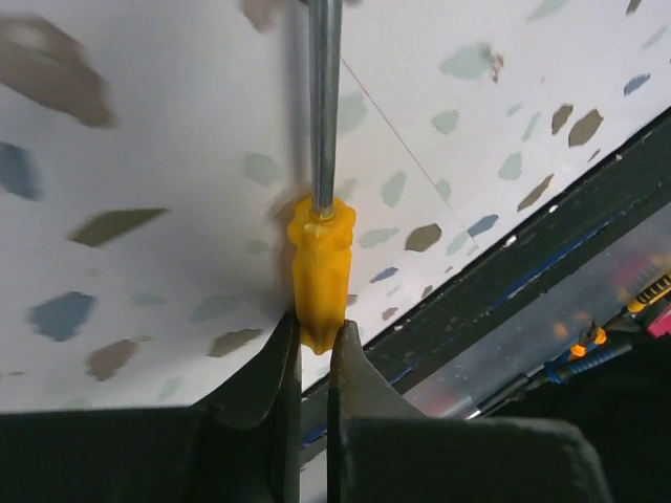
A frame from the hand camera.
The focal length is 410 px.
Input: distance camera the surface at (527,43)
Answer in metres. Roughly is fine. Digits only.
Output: 0.10
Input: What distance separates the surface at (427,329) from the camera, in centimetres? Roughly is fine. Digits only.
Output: 23
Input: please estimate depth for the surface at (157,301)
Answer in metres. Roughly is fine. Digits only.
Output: 0.11
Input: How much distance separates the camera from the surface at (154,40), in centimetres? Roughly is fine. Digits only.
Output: 6
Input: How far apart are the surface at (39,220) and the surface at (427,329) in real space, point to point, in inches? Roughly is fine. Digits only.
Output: 7
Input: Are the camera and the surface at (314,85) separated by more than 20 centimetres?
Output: Nope
